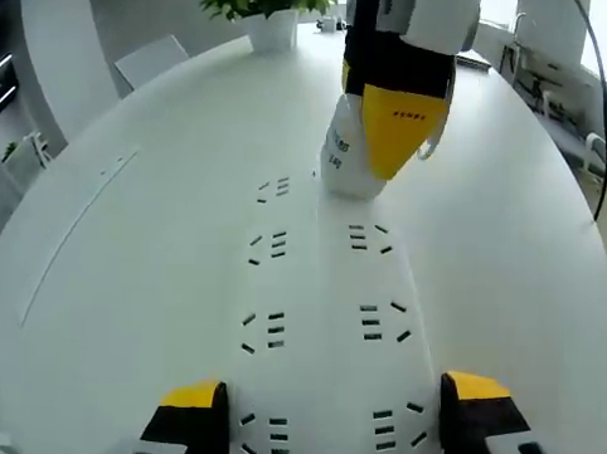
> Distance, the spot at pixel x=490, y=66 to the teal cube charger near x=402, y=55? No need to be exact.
This image doesn't seem to have a teal cube charger in it.
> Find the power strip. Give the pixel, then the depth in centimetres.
x=323, y=335, 10cm
